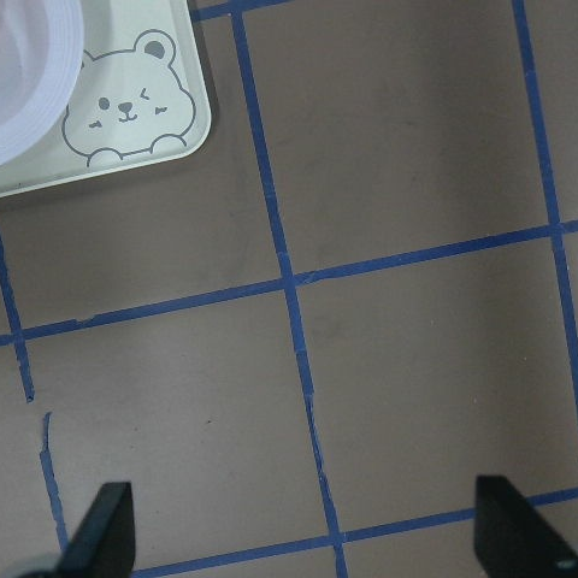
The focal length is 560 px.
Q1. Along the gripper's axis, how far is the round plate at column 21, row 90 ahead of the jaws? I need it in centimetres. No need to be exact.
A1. ~34 centimetres

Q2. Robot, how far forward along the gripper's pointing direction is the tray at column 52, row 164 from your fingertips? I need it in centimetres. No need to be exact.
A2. ~34 centimetres

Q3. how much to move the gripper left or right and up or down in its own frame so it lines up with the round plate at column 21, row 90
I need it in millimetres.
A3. 215 millimetres left and 190 millimetres up

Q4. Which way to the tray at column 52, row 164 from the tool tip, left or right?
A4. left

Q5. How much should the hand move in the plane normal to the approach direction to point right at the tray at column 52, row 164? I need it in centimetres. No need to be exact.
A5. 19 centimetres left and 13 centimetres up

